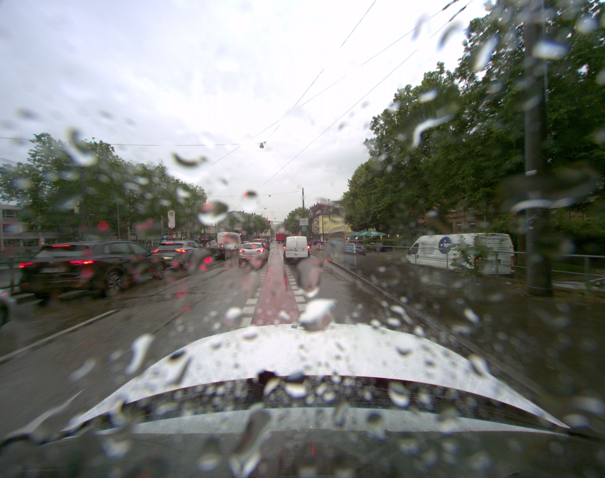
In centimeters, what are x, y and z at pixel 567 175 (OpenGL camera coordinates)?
(1511, 357, -1313)

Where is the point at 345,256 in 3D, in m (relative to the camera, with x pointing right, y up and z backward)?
(3.69, -1.77, -21.62)

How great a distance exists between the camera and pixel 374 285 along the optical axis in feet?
22.8

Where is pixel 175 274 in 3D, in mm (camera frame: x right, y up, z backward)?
(-6807, -1880, -11773)

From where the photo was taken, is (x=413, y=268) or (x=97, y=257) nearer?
(x=97, y=257)

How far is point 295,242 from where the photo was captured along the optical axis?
1397 cm

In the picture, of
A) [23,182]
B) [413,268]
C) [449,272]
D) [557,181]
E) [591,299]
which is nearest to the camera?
[591,299]

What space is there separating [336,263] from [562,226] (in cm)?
1745

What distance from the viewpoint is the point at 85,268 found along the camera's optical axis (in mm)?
5931

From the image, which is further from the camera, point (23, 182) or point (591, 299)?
point (23, 182)

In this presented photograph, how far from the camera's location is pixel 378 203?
70.7 feet

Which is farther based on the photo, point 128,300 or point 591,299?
point 128,300

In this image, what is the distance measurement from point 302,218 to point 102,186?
35647 millimetres

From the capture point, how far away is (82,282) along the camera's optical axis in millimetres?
5880

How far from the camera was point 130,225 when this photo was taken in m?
57.3

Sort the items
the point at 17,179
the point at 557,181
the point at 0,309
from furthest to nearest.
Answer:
the point at 17,179 → the point at 557,181 → the point at 0,309

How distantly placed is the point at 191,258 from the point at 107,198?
40.2m

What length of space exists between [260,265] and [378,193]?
1411cm

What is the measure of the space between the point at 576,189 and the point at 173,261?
23383 millimetres

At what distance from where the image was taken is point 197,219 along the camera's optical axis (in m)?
70.9

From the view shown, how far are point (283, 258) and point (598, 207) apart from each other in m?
18.0

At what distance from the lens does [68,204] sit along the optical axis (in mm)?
43116

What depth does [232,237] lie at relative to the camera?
2397cm
